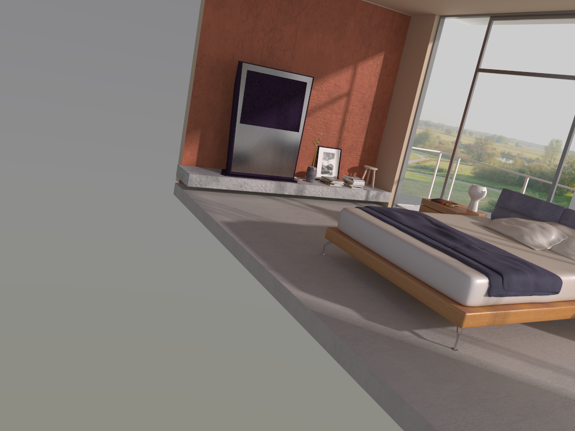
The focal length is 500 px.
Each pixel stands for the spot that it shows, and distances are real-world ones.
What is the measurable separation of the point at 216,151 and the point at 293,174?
120 cm

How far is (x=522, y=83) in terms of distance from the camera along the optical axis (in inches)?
906

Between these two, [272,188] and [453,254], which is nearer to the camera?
[453,254]

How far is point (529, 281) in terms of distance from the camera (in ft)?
13.0

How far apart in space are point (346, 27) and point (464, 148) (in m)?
18.0

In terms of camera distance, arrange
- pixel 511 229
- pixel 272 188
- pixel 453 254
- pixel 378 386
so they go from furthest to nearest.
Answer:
pixel 272 188 → pixel 511 229 → pixel 453 254 → pixel 378 386

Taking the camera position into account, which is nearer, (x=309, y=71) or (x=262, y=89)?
(x=262, y=89)

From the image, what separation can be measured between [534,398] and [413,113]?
5681 millimetres

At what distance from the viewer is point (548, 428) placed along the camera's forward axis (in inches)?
117

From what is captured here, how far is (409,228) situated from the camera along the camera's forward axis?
15.6 feet

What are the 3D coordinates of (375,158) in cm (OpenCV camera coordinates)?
(155, -101, 882)

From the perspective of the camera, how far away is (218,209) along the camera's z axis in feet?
20.7

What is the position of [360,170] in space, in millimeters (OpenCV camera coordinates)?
(1273, -785, 8756)

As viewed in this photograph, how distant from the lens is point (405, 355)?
3521 millimetres

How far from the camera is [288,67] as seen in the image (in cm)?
754

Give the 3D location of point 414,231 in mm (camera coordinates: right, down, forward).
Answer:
(1191, 150, 4672)

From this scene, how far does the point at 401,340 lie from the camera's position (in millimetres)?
3732

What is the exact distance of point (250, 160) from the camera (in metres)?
7.20

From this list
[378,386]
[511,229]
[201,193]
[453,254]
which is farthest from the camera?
[201,193]

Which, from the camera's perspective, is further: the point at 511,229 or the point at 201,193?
the point at 201,193

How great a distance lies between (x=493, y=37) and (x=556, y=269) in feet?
70.8

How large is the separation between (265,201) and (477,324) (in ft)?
13.1

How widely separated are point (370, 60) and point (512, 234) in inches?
163
